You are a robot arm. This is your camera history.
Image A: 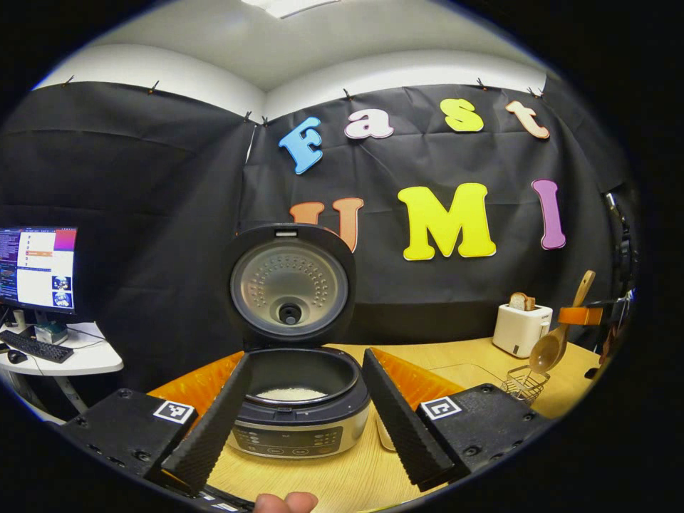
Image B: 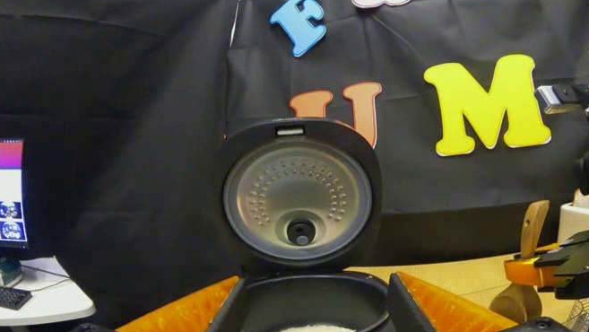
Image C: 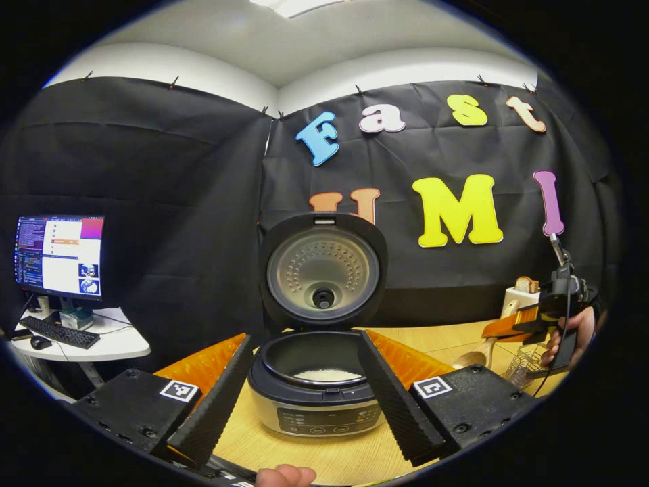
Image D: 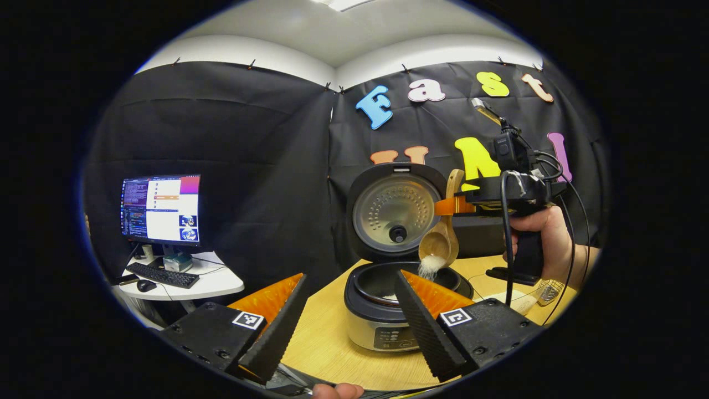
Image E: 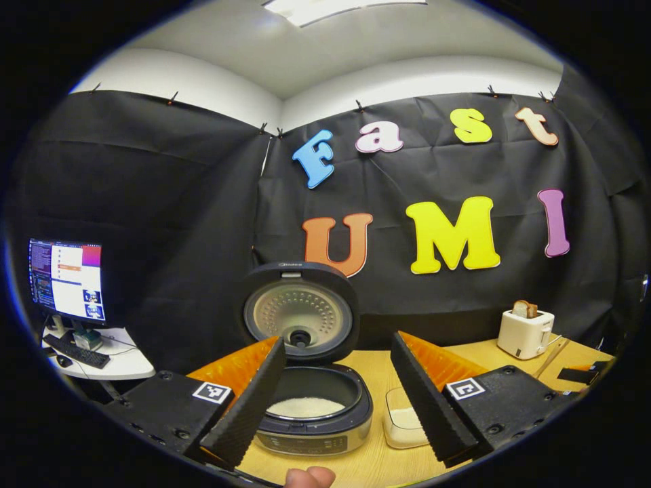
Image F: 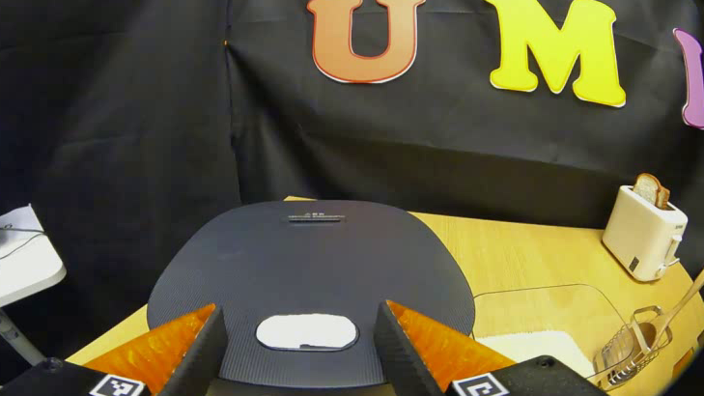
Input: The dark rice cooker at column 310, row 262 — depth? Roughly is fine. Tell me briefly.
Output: 8 inches from the camera.
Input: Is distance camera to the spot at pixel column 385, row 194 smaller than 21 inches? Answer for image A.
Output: No
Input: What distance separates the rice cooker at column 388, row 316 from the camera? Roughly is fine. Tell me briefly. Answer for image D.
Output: About 7 inches.
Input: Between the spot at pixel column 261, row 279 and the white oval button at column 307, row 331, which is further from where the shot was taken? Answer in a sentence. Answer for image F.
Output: It would be the spot at pixel column 261, row 279.
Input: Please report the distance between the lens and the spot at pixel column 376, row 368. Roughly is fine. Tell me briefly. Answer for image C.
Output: 4 inches.
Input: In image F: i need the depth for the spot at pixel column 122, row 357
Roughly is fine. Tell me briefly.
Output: 3 inches from the camera.
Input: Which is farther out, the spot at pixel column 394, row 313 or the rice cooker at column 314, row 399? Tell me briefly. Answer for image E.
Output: Probably the spot at pixel column 394, row 313.
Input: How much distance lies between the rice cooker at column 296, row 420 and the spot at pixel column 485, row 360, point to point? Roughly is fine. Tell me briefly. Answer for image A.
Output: About 23 inches.
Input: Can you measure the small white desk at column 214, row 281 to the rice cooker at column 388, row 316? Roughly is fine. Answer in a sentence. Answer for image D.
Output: My estimate is 20 inches.
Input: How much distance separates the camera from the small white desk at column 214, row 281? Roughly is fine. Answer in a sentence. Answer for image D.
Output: The camera is 14 inches from the small white desk at column 214, row 281.
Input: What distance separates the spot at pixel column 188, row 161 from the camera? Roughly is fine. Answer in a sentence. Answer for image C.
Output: The spot at pixel column 188, row 161 sits about 30 inches away.
